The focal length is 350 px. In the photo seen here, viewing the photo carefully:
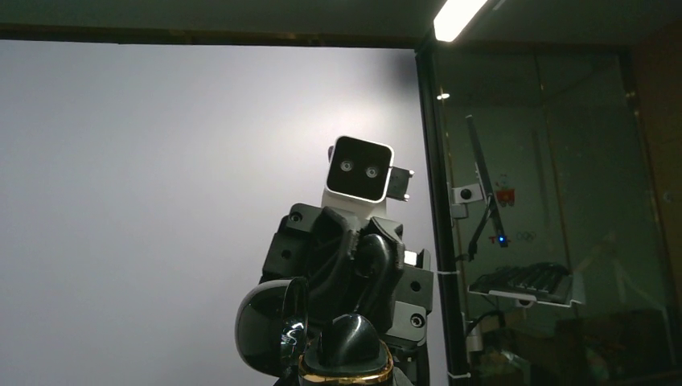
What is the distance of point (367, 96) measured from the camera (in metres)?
0.78

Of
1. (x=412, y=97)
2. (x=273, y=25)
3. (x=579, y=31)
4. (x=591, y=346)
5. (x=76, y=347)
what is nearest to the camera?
(x=76, y=347)

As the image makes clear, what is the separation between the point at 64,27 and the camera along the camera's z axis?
2308 mm

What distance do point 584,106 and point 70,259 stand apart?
3648 mm

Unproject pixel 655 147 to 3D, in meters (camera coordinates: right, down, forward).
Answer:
(2.726, -0.421, 3.021)

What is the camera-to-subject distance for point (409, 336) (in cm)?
18.6

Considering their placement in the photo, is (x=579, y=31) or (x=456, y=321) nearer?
(x=456, y=321)

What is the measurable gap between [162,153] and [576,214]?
312.4 cm

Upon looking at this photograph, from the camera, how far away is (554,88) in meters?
3.01

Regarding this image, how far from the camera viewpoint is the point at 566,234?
2790 millimetres

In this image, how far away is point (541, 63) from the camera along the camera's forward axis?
3.04 meters

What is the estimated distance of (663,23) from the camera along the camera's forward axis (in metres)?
2.96

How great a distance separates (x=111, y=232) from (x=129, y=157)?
14.7 centimetres

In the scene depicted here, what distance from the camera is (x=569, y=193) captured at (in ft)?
9.35

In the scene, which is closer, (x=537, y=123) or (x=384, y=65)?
(x=384, y=65)

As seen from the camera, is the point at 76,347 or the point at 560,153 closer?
the point at 76,347

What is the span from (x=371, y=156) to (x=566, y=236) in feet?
10.24

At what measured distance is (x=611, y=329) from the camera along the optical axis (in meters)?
2.76

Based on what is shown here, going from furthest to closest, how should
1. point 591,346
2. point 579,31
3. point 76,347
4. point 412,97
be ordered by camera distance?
point 579,31, point 591,346, point 412,97, point 76,347

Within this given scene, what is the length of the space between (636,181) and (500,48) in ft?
5.42

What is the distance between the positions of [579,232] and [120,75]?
321.8cm

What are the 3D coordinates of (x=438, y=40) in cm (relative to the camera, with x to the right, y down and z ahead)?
(18.3, -29.9, 67.1)

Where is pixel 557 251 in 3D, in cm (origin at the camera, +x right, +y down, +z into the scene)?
(169.7, 44.1, 275.4)
